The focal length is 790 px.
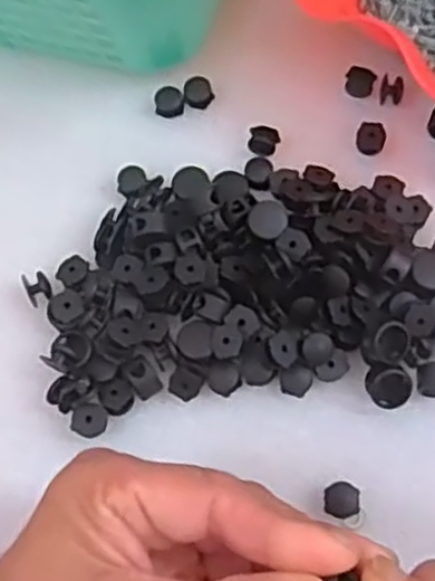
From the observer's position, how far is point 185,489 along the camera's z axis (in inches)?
9.06

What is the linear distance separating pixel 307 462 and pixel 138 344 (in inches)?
3.23

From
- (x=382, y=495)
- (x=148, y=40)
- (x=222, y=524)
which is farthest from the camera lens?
(x=148, y=40)

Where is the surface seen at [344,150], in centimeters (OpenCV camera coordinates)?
(5.8, -6.4, 36.0)

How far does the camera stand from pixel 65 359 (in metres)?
0.323

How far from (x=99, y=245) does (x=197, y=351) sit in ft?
0.212

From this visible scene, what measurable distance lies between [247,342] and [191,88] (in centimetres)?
13.0

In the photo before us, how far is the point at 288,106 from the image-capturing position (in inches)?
14.57

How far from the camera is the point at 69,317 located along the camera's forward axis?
1.083 ft

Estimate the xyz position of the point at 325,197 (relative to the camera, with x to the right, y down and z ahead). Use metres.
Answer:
(0.046, -0.039, 0.333)

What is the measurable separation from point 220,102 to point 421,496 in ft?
0.653

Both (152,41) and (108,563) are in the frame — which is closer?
(108,563)

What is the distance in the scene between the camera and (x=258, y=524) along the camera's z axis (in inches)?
8.75

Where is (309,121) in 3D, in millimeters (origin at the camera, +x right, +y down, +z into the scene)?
(43, -79, 367)

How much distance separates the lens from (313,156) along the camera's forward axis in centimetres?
35.9

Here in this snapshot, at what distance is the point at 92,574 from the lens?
22.4 centimetres

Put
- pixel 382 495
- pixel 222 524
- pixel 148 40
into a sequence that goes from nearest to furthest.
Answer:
pixel 222 524 < pixel 382 495 < pixel 148 40

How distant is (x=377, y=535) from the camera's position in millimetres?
298

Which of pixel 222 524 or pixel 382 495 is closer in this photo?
pixel 222 524

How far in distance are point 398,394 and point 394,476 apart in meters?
0.032

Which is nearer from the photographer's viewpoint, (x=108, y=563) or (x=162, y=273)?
(x=108, y=563)

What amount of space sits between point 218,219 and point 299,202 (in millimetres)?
35

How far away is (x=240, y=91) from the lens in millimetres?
375
